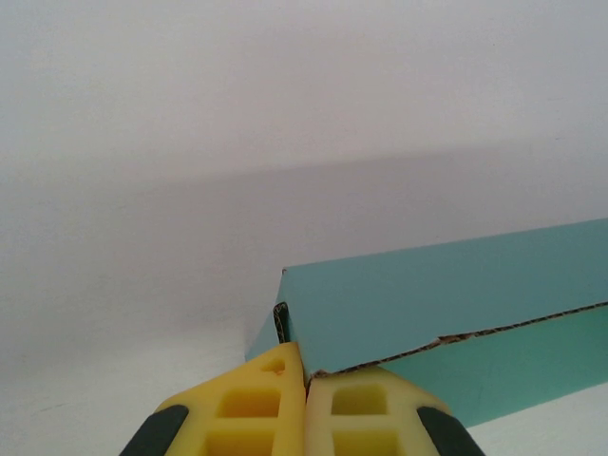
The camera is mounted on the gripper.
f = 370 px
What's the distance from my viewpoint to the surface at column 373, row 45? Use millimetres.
Roughly 253 mm.
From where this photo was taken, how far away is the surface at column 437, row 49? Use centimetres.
It's about 26.5 cm away.
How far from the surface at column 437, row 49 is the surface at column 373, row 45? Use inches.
About 1.9 in, straight-line.
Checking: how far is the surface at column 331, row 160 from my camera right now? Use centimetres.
The depth is 22.5 cm.
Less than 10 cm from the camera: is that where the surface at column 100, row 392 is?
no
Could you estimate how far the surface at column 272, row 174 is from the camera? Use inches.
Roughly 8.4 in from the viewpoint.
